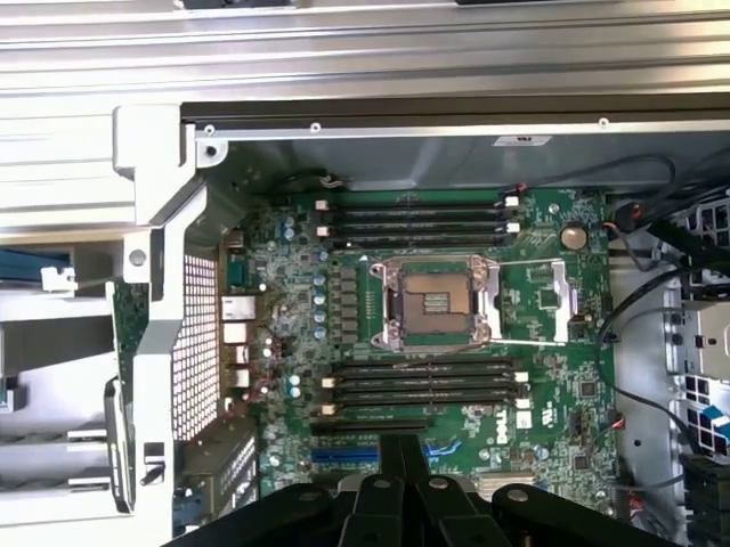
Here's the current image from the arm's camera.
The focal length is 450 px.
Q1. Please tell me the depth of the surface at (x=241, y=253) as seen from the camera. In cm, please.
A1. Approximately 35.7 cm

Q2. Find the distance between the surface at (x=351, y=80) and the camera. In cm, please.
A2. Approximately 38.0 cm

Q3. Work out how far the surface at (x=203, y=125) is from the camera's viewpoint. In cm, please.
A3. Approximately 21.1 cm

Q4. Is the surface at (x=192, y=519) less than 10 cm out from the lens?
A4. No

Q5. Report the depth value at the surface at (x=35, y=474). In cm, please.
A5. Approximately 35.6 cm

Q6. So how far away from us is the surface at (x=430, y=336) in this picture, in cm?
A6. Approximately 35.8 cm

